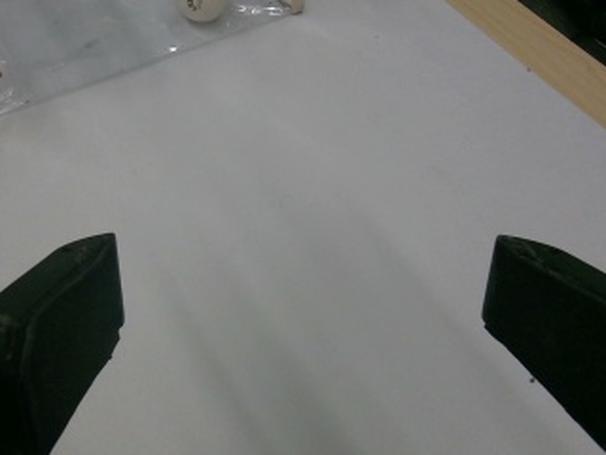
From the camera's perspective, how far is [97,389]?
182mm

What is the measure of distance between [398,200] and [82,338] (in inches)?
8.40

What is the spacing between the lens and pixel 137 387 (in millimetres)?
185

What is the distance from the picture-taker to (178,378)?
0.190 metres

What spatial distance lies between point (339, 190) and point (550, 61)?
25.6 cm

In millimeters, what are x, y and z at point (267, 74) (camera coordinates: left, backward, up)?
(25, -292, 109)

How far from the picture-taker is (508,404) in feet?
0.686

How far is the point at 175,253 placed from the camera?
21.8 cm

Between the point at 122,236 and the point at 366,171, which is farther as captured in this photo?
the point at 366,171

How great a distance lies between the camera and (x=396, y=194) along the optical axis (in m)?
0.258

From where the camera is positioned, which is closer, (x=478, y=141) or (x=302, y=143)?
(x=302, y=143)

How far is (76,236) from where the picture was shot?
0.214 metres

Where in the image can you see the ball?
(201, 6)

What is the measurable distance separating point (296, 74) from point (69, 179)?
0.552 feet

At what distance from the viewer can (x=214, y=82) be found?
0.921 feet

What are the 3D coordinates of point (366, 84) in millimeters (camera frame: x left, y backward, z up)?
(-45, -300, 103)

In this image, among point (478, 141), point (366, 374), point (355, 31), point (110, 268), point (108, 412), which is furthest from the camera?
point (355, 31)

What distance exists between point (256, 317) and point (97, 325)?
13.8 cm
